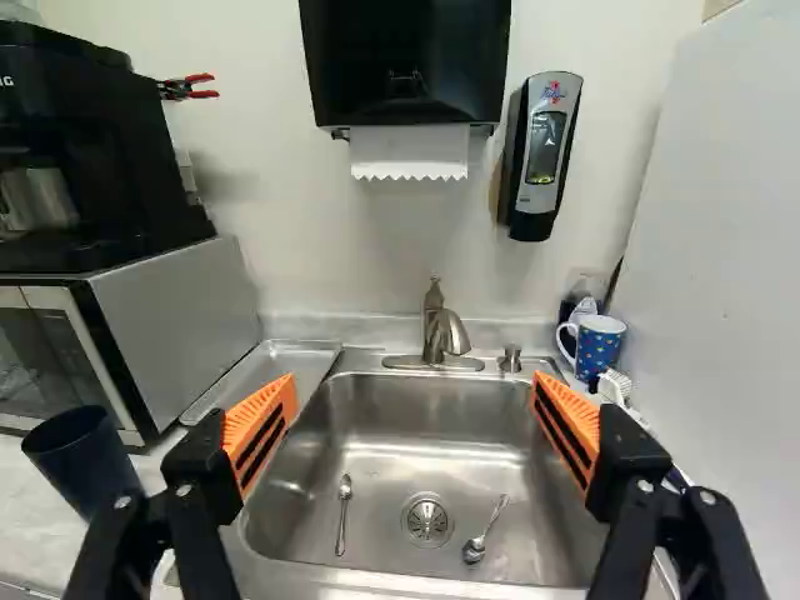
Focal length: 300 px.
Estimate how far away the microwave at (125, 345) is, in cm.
49.9
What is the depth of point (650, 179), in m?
0.586
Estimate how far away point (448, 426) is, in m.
0.763
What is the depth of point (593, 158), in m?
0.637
